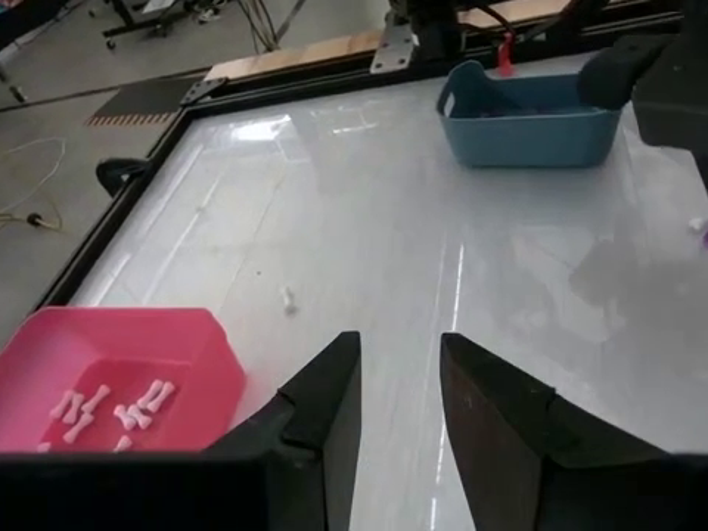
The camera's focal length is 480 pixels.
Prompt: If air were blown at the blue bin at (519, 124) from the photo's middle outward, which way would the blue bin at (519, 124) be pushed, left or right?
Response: Right.

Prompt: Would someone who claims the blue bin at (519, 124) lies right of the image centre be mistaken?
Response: No.

